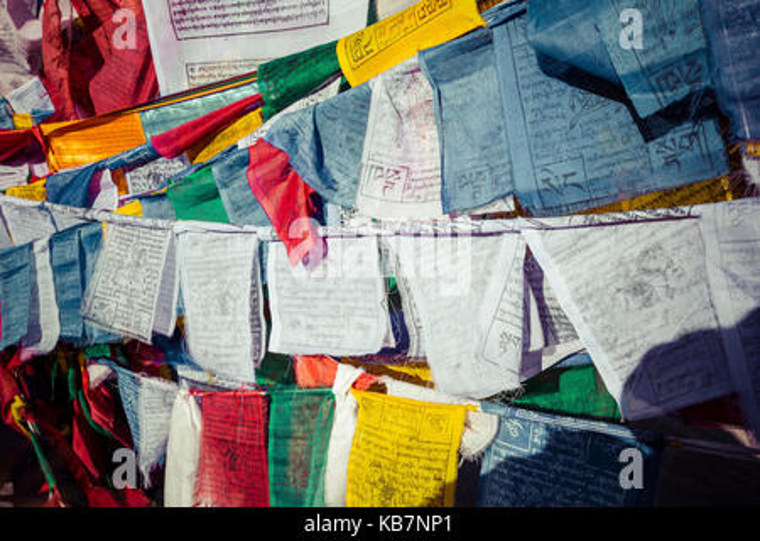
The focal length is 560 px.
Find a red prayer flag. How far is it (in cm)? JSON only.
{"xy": [201, 127], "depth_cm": 104.4}
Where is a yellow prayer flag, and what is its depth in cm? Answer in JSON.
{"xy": [404, 452], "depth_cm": 87.8}
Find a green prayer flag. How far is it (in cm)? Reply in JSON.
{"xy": [299, 447], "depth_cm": 100.1}
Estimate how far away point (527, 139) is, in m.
0.71
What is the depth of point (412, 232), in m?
0.83
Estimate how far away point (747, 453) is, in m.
0.68
